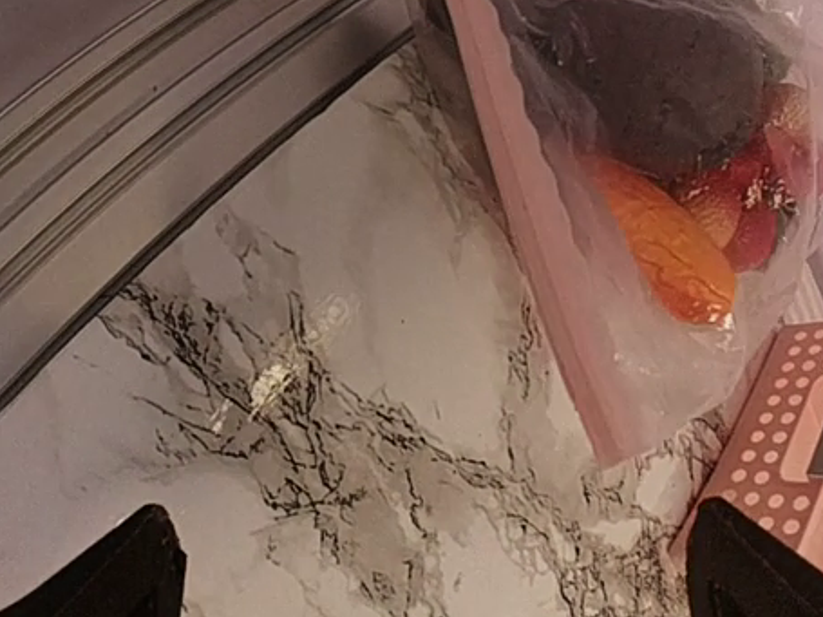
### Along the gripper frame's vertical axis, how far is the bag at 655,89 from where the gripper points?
up by 4.7 centimeters

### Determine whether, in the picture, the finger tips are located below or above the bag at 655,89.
below

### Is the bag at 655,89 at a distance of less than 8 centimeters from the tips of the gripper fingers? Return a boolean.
false

